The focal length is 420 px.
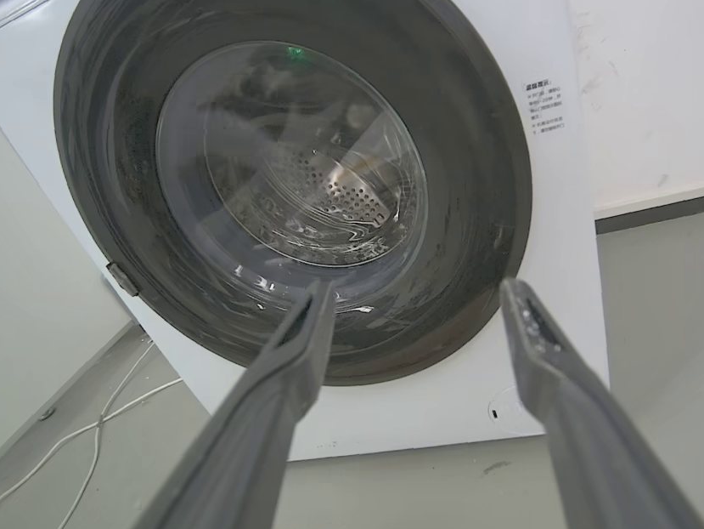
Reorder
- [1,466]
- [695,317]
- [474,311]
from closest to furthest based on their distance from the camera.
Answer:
[474,311]
[695,317]
[1,466]

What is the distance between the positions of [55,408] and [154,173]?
1186 millimetres

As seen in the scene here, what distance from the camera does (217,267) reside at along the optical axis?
0.538 meters

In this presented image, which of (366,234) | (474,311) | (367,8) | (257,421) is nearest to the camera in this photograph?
(257,421)

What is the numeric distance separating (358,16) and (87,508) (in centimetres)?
105.6

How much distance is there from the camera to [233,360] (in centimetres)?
56.6

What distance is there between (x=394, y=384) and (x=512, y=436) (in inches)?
8.21

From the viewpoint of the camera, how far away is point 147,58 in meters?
0.403

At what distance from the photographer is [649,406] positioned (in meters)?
0.585

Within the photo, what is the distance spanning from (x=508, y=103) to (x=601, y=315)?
0.298 meters

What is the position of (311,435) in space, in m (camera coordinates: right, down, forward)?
(-0.067, 0.279, 0.693)

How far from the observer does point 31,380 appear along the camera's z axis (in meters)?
1.184

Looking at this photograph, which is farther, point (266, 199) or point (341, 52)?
point (266, 199)

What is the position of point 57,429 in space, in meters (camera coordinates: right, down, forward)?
(-0.804, 0.453, 1.220)

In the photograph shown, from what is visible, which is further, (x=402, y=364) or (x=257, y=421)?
(x=402, y=364)

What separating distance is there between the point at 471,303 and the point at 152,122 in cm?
37.5

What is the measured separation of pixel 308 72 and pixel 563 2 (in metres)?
0.231

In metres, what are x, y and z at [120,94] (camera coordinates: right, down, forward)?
(-0.221, -0.162, 0.426)

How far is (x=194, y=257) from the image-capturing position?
1.732 ft

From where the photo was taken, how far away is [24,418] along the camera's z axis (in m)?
1.156

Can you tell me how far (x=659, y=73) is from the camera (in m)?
0.770

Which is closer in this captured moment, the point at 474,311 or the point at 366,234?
the point at 474,311

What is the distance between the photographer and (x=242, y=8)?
1.171 feet
